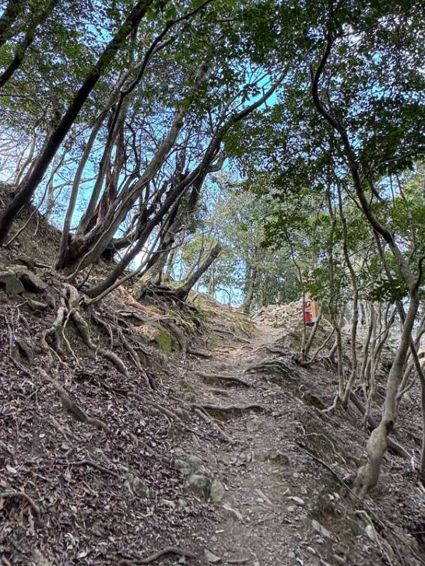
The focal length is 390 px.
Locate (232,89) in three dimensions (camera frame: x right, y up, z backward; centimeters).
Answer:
(34, 346, -637)

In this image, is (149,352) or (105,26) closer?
(105,26)

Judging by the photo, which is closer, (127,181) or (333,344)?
(127,181)

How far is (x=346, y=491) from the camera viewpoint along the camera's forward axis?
6.02m

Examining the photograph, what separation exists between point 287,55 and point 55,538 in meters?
6.48

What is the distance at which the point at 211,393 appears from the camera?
27.3 ft

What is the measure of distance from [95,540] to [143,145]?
8.33 metres

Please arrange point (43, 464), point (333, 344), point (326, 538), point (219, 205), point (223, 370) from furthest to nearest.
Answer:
point (219, 205)
point (333, 344)
point (223, 370)
point (326, 538)
point (43, 464)

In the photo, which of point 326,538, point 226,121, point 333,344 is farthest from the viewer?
point 333,344

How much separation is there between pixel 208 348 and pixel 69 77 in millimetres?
8060

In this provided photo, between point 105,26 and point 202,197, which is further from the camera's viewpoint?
point 202,197

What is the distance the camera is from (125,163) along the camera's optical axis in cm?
903

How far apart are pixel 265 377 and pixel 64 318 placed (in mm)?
5061

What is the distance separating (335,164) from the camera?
630 centimetres

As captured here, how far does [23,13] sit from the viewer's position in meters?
5.44

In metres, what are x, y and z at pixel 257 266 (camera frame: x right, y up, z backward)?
(2.46, 1.16, -22.13)

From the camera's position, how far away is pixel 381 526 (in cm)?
561

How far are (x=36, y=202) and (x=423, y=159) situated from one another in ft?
33.9

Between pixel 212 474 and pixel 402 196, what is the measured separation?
6150 mm

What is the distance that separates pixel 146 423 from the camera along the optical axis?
5.81m

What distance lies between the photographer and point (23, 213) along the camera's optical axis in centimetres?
1036

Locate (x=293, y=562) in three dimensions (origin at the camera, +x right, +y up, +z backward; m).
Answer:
(0.79, -2.74, -4.50)

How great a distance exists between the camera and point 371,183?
19.1 feet
